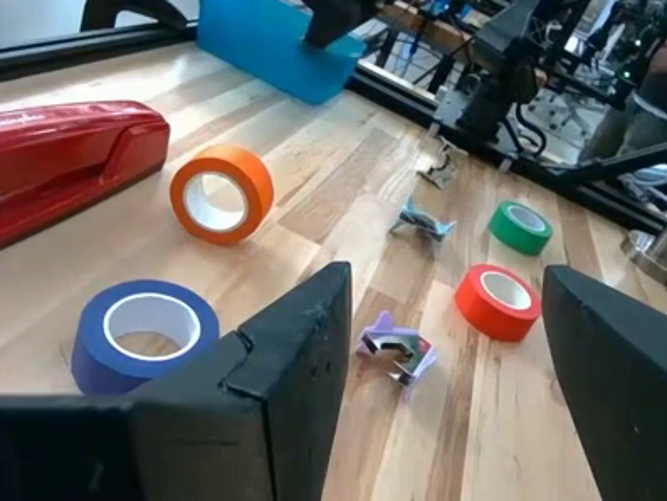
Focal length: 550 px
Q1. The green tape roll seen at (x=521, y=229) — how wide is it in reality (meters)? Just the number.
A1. 0.057

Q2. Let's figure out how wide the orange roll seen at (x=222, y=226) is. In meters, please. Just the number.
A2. 0.066

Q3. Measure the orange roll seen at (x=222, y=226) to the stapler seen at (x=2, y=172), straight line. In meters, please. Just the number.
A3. 0.127

